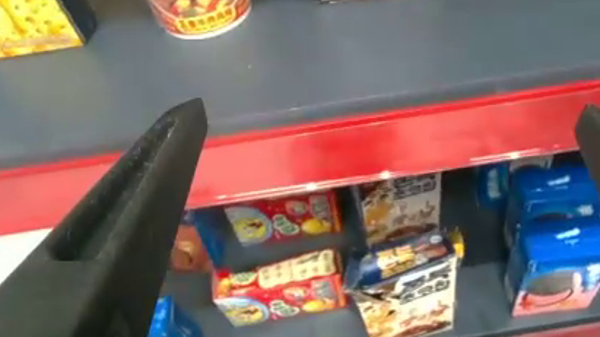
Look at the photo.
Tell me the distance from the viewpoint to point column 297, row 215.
63.1 cm
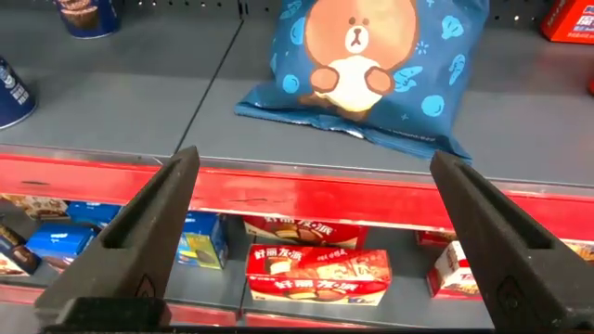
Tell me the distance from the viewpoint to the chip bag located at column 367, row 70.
25.3 cm
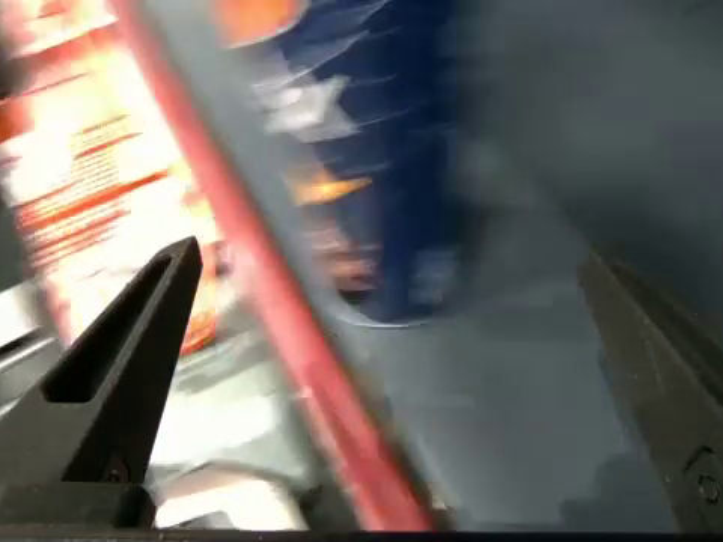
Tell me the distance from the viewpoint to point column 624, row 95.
29.8 cm
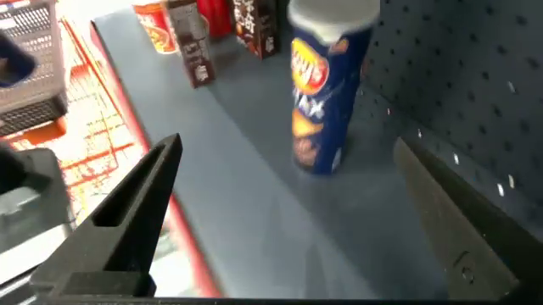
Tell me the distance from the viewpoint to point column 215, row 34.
58.8 cm
